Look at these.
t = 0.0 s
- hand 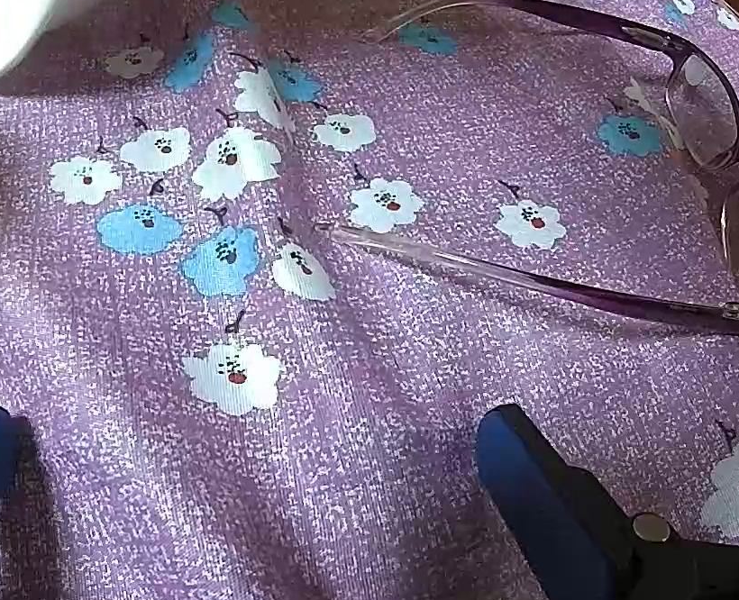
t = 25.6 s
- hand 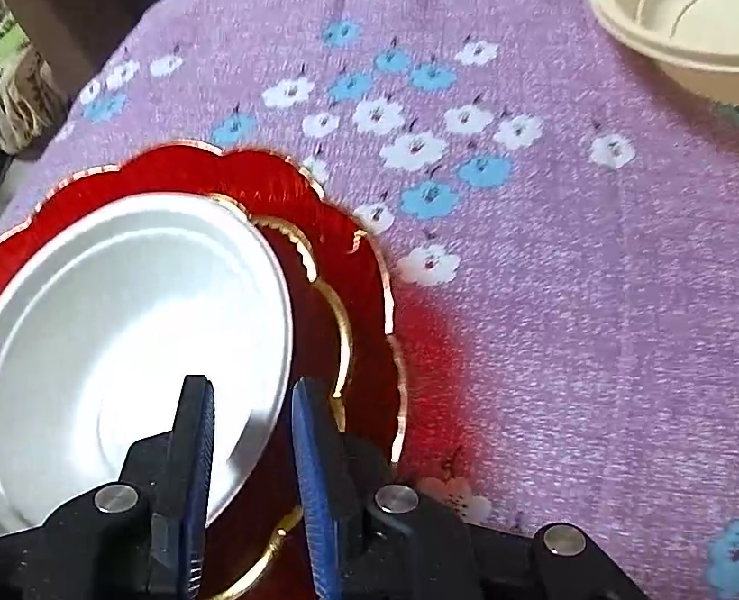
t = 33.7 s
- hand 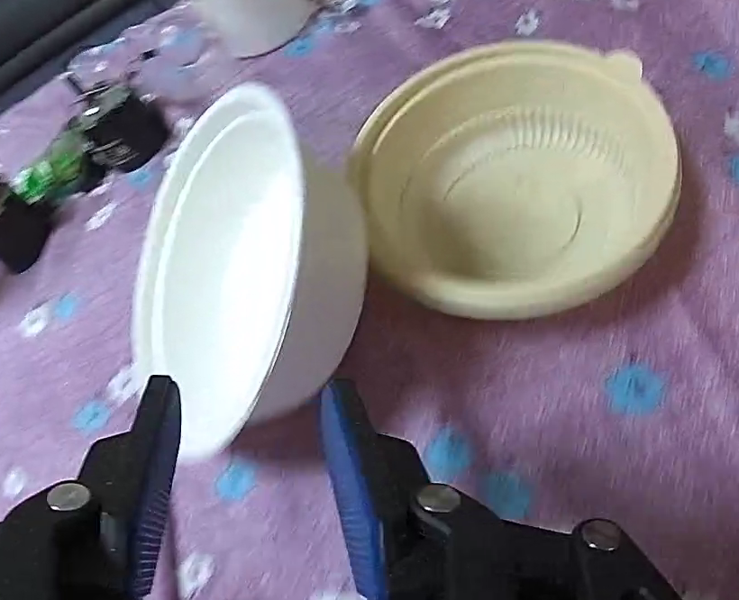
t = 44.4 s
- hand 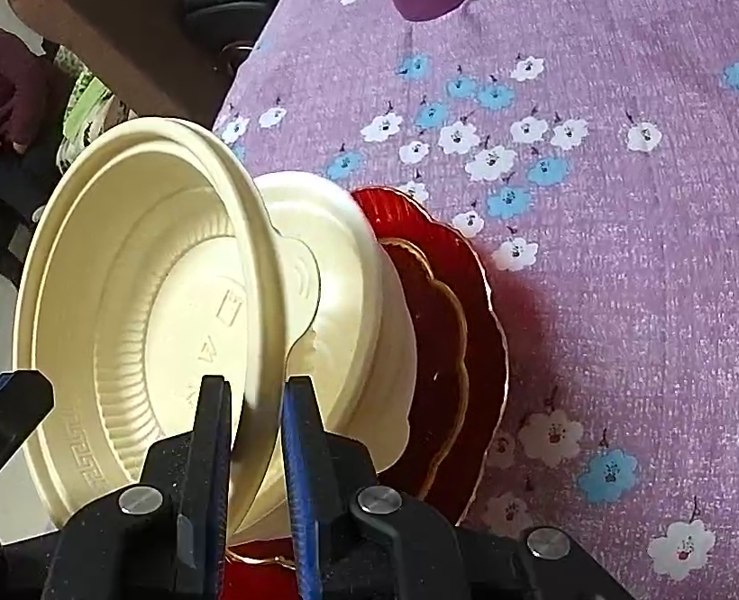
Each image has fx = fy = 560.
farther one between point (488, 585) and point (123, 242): Point (123, 242).
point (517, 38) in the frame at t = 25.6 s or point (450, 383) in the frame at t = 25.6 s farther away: Point (517, 38) in the frame at t = 25.6 s.
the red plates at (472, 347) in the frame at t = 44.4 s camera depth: 0.213 m.
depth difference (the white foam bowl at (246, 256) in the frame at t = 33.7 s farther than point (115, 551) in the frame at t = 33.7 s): 0.198 m.
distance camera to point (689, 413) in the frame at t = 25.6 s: 0.151 m.
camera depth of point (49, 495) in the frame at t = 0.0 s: 0.096 m.
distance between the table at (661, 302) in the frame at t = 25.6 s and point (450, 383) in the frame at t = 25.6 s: 0.078 m.
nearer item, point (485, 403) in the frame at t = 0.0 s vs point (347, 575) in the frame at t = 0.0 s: Point (347, 575) in the frame at t = 0.0 s.
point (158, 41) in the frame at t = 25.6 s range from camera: 0.312 m.
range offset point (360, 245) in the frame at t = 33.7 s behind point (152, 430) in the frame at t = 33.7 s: 0.110 m.
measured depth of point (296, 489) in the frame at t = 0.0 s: 0.106 m.
